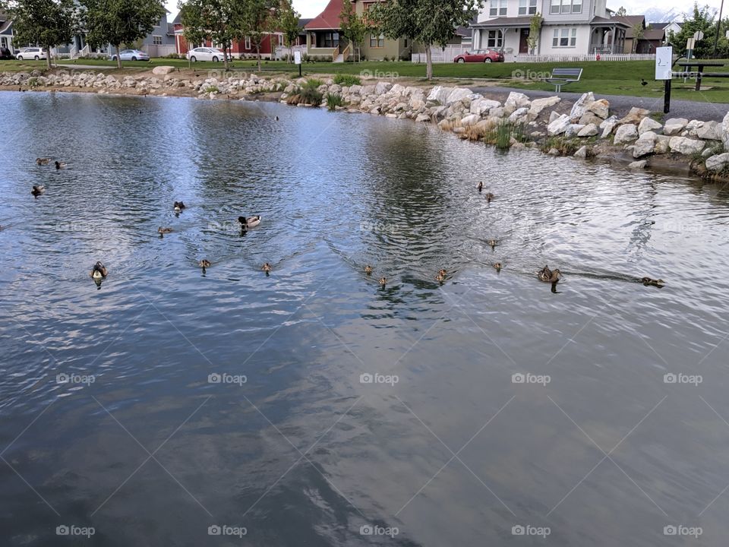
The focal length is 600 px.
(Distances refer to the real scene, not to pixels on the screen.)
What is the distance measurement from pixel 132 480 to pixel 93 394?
7.49 ft

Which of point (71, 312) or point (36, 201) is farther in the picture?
point (36, 201)

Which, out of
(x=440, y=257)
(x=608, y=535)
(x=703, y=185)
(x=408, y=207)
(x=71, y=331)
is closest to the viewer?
(x=608, y=535)

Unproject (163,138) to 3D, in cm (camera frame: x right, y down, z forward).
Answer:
(-1106, -742, 3300)

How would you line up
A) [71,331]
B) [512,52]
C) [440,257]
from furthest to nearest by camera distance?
[512,52] > [440,257] > [71,331]

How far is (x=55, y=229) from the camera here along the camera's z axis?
1723cm

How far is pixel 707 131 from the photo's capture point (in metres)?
26.2

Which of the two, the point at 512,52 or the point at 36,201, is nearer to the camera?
the point at 36,201

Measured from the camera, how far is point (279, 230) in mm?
17453

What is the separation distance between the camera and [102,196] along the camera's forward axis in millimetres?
20891

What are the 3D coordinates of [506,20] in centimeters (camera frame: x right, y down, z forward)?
(1648, -2939, 6975)

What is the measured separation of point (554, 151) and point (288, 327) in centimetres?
2191

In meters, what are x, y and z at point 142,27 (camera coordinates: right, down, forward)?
(-26.25, -29.03, 70.81)

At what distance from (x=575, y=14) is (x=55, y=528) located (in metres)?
73.2

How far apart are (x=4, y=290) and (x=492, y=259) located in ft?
37.6

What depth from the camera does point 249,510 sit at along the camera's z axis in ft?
25.2

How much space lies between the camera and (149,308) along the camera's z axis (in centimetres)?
1251

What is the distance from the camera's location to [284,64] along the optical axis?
2876 inches

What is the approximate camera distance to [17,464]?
8266 millimetres

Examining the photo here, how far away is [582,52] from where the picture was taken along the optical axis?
68000mm

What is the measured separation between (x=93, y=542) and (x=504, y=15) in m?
75.0

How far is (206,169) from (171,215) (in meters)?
7.29

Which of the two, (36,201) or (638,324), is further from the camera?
(36,201)
